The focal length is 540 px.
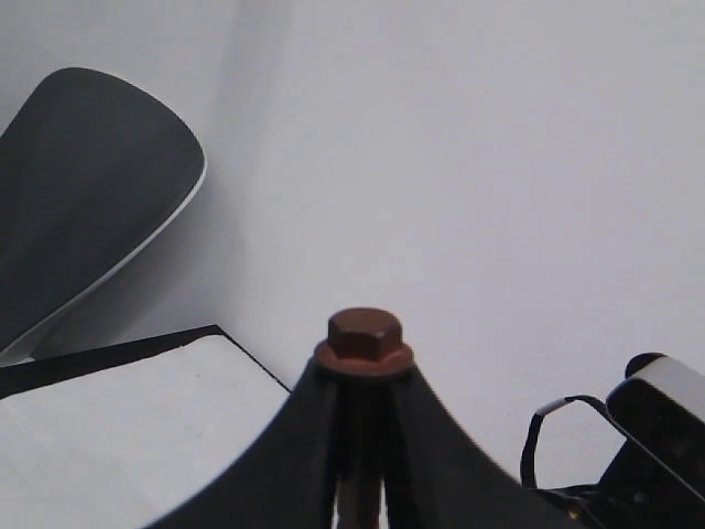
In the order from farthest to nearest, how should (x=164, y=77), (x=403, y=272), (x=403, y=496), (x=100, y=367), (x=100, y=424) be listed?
(x=164, y=77) > (x=403, y=272) > (x=100, y=367) > (x=100, y=424) > (x=403, y=496)

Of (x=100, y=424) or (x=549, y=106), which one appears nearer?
(x=100, y=424)

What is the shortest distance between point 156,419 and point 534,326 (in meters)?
0.468

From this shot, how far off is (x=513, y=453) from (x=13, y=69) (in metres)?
1.073

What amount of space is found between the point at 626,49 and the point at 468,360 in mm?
424

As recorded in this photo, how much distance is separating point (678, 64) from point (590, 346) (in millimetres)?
337

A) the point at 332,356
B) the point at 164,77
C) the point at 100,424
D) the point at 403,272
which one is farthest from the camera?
the point at 164,77

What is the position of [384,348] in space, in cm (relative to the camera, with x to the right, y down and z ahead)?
(0.6, 2.0, 10.2)

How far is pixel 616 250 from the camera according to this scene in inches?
25.56

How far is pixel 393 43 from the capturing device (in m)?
0.725

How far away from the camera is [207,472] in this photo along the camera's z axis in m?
0.587

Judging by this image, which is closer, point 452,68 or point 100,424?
point 100,424

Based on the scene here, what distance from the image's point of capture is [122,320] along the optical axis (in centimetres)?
96.0

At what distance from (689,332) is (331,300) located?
0.455 m

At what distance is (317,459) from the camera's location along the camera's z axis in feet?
0.253

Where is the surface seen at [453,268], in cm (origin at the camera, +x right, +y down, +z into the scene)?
(13.4, 3.7, 73.1)

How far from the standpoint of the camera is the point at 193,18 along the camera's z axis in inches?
33.58

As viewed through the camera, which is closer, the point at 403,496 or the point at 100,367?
the point at 403,496

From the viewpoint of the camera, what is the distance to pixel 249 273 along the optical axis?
0.860 m

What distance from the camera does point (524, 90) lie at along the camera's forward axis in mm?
667

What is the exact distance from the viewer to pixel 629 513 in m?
0.201

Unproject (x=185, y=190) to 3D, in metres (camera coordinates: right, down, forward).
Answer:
(-0.235, -0.071, 0.762)

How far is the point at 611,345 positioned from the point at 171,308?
0.672 meters
